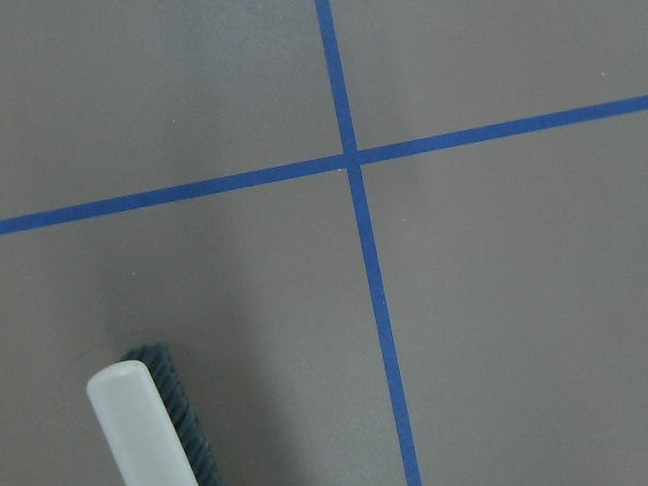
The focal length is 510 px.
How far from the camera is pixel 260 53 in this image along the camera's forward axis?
13.78 inches

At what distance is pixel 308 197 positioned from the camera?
0.353 meters

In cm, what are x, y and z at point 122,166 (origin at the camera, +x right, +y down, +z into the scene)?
(-13.7, -5.2, 35.0)

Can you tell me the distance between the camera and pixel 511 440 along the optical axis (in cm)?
35.7

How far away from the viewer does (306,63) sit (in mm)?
351

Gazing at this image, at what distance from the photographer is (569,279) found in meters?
0.356

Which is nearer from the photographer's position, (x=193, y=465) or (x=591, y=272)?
(x=193, y=465)

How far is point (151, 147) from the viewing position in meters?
0.350

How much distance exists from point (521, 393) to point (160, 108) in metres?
0.320

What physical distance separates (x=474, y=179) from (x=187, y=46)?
0.217m

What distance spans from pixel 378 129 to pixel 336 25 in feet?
0.251

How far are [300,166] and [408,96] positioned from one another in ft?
0.294

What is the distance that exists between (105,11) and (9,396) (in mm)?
270

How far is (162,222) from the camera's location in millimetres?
351

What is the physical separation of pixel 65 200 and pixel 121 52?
4.23 inches

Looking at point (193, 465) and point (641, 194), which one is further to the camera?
point (641, 194)

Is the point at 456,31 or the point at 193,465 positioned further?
the point at 456,31

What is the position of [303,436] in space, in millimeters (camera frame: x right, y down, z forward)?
(-14, 135, 355)

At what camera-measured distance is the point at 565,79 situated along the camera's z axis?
354mm

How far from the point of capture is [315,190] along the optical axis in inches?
13.88

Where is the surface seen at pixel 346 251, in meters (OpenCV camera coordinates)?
(0.016, 0.006, 0.354)
